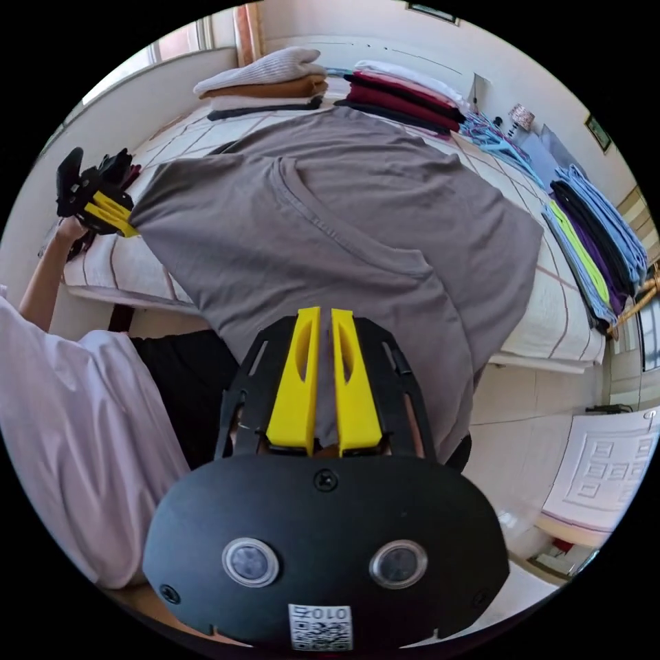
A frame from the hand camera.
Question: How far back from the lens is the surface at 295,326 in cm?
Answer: 10.4

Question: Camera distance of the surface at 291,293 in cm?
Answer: 18.9

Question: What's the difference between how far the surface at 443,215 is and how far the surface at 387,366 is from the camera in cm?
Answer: 12.7

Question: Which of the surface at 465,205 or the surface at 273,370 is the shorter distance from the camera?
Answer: surface at 273,370

